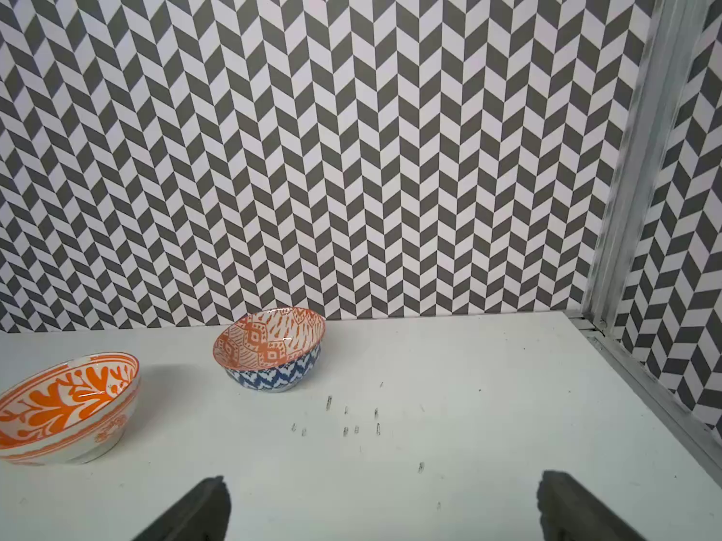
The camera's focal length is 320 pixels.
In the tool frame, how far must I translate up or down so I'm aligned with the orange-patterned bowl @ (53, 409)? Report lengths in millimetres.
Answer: 135 down
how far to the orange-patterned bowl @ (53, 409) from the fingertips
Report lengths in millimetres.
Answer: 371
